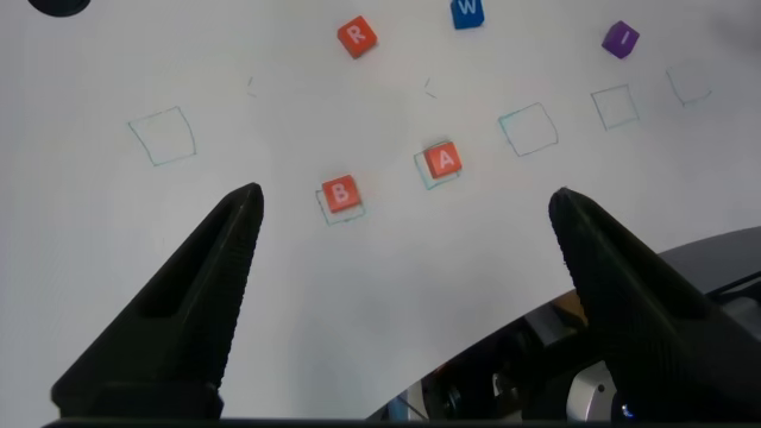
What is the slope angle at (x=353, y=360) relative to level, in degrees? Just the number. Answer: 0
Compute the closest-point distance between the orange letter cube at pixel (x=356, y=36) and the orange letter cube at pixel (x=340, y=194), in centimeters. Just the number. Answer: 12.5
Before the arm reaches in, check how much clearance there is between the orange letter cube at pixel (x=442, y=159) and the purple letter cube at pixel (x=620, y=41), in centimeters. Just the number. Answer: 23.1
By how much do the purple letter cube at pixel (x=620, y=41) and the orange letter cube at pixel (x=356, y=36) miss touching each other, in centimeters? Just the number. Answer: 27.3
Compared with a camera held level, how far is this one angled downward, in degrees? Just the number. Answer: 79
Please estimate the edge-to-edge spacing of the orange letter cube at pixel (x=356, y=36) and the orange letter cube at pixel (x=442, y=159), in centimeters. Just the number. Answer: 11.9
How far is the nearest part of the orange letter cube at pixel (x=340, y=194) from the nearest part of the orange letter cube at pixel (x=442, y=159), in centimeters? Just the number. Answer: 7.8
